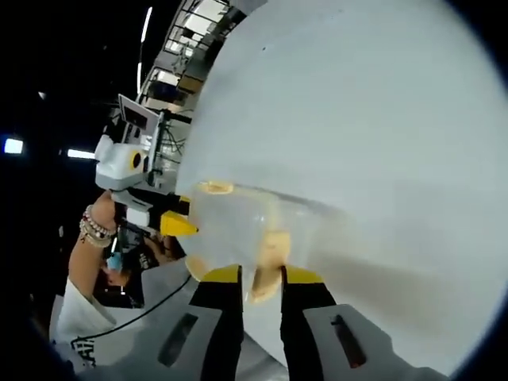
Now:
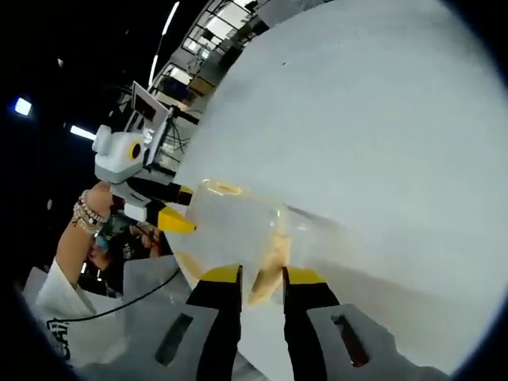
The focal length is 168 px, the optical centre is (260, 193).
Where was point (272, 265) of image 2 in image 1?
[270, 263]
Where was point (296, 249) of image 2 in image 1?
[297, 241]
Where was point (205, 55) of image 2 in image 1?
[188, 54]
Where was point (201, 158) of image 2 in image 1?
[198, 158]
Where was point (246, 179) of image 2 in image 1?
[242, 174]
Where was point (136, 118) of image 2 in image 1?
[131, 128]
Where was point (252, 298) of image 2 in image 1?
[252, 297]
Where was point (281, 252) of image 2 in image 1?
[277, 249]
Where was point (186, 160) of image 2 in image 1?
[184, 163]
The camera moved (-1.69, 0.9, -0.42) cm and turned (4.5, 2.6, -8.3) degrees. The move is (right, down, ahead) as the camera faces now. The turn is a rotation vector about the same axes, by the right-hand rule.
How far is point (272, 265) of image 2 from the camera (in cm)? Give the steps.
Match in image 1: (270, 263)
Lens distortion: too large to triangulate
Depth ≈ 11.9 cm
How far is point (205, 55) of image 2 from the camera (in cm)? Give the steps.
Match in image 1: (188, 54)
Lens distortion: too large to triangulate
Depth ≈ 322.9 cm
